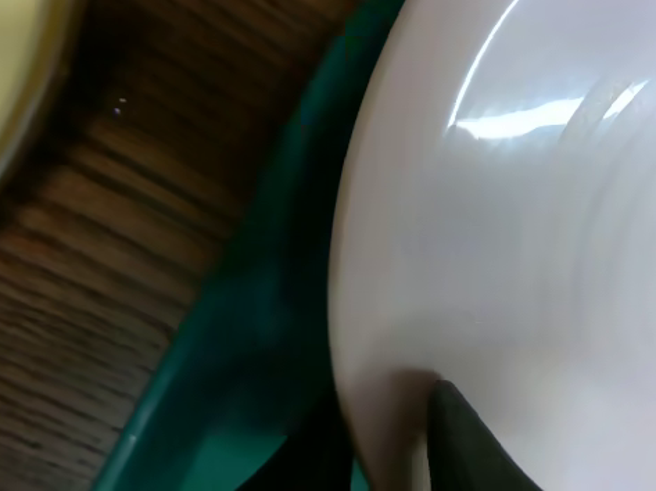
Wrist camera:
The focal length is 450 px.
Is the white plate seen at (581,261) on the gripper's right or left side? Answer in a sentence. Pretty sure it's right.
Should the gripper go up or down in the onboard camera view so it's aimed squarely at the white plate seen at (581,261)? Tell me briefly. Up, as the camera sees it.
